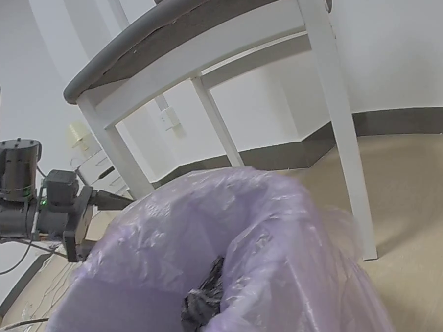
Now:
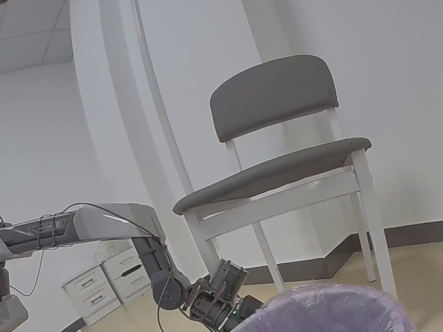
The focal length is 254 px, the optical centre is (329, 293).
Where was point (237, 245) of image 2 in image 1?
[204, 130]
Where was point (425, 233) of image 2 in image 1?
[433, 121]
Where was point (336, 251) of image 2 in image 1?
[319, 134]
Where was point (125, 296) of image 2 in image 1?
hidden
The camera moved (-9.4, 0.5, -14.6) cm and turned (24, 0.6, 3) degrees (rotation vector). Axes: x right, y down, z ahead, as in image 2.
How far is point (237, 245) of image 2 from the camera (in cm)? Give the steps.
In image 1: (204, 130)
Lens distortion: too large to triangulate
Depth ≈ 119.0 cm
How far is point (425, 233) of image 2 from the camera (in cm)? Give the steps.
In image 1: (433, 121)
Lens distortion: too large to triangulate
Depth ≈ 106.0 cm
